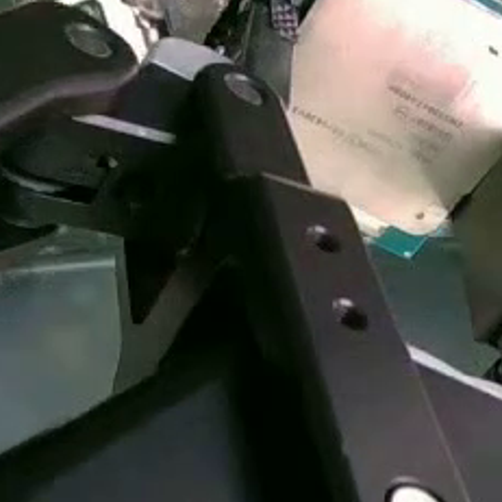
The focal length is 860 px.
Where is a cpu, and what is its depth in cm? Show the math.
Pixel: (409, 94)
Edge pixels: (299, 30), (500, 155)
Size in pixels = √((500 − 299)² + (155 − 30)²) = 237 px
Physical size ≈ 4.1 cm
Distance = focal length × physical size / size in pixels = 860 × 4.1 / 237 = 14.9 cm
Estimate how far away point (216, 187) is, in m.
0.098
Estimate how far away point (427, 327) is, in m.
0.310
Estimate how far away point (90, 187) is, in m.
0.107
